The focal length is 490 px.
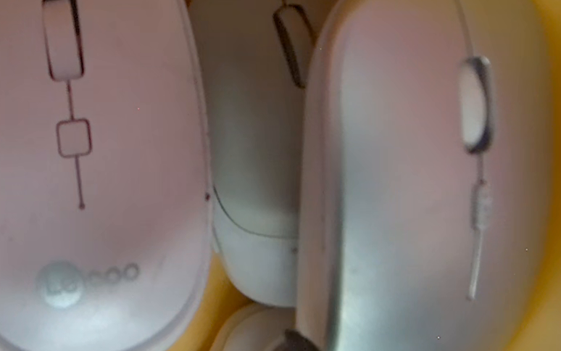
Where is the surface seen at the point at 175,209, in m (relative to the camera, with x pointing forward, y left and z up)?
(0.103, 0.022, -0.007)

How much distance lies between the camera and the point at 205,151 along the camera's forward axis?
0.108m

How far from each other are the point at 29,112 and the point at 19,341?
4.5 centimetres

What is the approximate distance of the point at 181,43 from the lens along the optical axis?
0.100m

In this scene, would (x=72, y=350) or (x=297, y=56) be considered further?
(x=297, y=56)

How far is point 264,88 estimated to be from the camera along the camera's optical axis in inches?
5.01

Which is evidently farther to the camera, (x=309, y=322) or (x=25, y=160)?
(x=309, y=322)

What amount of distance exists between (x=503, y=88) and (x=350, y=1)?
1.32 inches

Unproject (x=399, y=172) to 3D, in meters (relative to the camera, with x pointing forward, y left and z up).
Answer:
(0.105, -0.021, 0.001)

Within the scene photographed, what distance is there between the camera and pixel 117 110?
9.3cm

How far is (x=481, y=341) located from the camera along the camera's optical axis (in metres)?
0.128

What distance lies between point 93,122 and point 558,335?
11.4cm

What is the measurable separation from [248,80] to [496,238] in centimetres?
5.8

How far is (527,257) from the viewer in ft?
0.416

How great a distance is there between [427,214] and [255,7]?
0.057 metres

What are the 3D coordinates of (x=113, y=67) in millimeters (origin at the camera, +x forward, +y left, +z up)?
(92, 33, 20)

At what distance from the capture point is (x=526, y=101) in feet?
0.376

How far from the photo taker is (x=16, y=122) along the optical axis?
85 mm

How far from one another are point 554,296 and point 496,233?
0.106ft

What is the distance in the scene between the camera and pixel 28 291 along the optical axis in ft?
0.302

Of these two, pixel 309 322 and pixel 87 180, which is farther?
pixel 309 322
